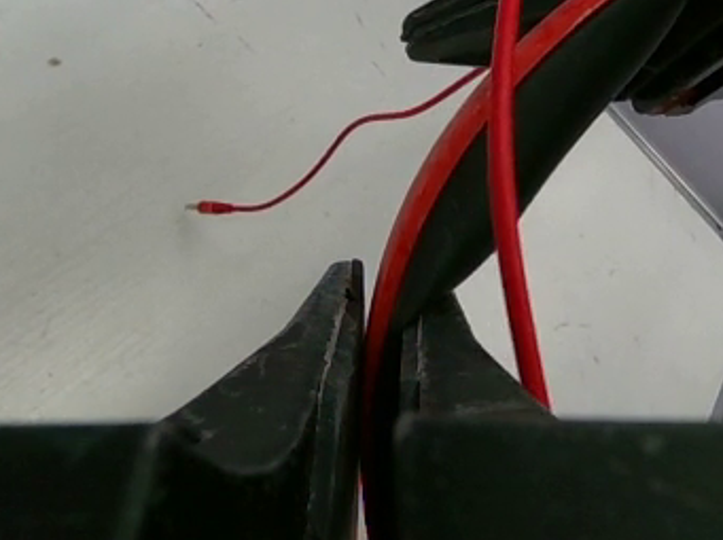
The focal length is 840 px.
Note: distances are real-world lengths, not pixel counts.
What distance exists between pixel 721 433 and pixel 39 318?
0.419 meters

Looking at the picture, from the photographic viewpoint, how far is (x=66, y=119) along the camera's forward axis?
464 millimetres

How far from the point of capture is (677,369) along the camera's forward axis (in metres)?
0.638

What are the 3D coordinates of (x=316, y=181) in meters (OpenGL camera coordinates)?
(-0.028, 0.058, -0.535)

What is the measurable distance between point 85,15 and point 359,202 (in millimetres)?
202

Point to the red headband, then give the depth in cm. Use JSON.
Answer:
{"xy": [609, 28], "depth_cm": 11.2}

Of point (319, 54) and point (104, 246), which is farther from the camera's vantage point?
point (319, 54)

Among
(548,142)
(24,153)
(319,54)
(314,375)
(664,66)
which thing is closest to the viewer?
(314,375)

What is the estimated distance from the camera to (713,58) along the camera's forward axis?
243mm

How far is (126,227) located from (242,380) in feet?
1.247

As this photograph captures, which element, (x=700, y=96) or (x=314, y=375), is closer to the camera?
(x=314, y=375)

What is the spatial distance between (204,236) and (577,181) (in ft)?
1.095

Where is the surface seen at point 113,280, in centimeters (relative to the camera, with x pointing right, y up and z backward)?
(-12.7, -0.5, -44.2)

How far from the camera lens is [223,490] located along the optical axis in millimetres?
46

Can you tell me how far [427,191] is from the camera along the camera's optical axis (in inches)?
4.55

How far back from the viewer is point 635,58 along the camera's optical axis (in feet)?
0.379

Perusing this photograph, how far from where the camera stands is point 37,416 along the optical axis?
399mm

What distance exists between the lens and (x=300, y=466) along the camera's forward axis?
69 millimetres
